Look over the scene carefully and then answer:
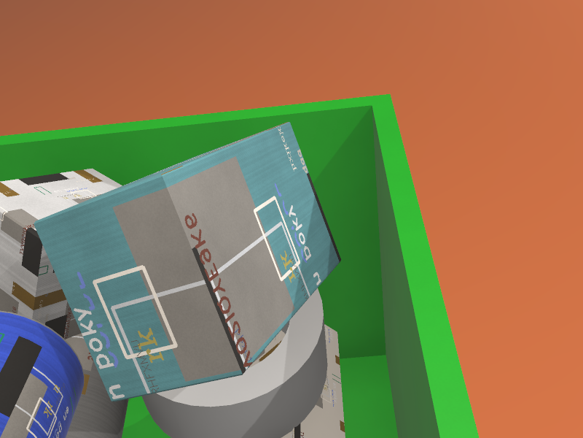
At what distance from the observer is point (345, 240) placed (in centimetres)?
47.8

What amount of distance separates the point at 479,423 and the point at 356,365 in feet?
0.329

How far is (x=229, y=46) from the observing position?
110.4 cm

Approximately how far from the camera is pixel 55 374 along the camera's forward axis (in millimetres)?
311

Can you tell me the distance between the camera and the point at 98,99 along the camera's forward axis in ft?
3.282

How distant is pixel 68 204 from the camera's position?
0.379 metres

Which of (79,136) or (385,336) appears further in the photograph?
(385,336)

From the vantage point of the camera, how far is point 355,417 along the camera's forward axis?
1.642 feet

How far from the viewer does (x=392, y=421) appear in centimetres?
49.4

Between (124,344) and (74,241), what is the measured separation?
46 mm

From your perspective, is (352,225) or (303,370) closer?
(303,370)

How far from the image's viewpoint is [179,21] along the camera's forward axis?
122.5cm

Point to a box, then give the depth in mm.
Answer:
(192, 263), 261 mm

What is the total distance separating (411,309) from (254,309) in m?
0.064

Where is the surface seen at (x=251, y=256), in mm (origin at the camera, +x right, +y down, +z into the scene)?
(-17, 16, 298)

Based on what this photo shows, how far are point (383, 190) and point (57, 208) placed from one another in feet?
0.580

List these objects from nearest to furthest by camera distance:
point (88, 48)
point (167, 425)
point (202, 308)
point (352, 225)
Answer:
point (202, 308), point (167, 425), point (352, 225), point (88, 48)

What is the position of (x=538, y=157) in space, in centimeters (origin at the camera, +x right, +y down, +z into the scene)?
(26.5, -6.6, 74.7)
